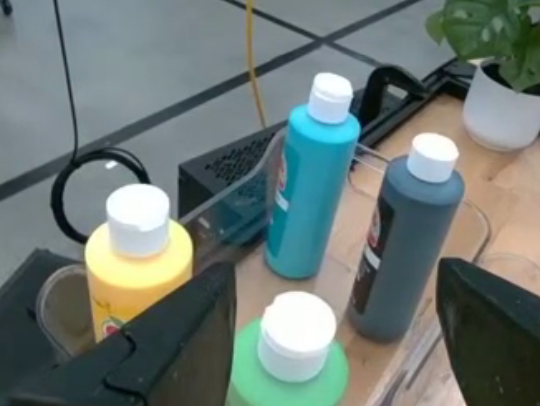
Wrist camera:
If crop_x is updated from the white cap near [298, 325]'s center x to the yellow bottle near [139, 246]'s center x, does the crop move toward the left or right? Left.
I want a half-size crop that includes the yellow bottle near [139, 246]. Which half do I discard, right or left? Right.
